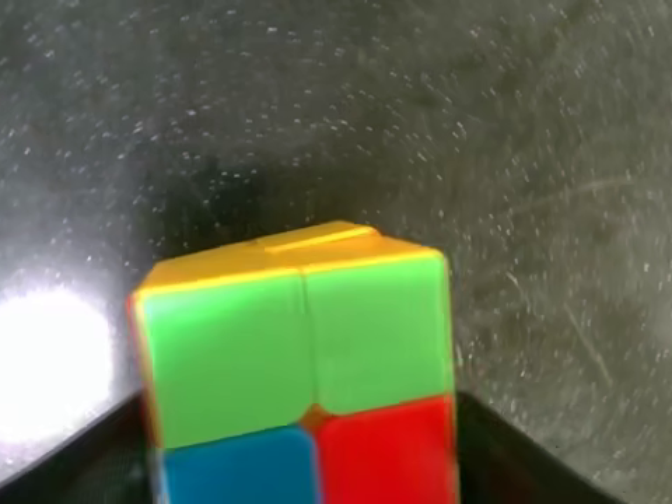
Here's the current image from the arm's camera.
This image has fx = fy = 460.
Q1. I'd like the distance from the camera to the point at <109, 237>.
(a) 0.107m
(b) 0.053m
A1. (a)

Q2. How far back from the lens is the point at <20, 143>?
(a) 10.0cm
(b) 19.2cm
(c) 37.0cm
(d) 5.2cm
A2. (a)

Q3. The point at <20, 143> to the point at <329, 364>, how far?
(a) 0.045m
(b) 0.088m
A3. (b)

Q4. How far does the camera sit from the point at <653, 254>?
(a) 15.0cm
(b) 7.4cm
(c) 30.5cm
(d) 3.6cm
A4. (a)

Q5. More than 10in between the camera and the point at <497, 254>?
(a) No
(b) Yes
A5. (a)

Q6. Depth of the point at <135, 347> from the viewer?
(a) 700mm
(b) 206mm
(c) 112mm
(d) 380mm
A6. (c)

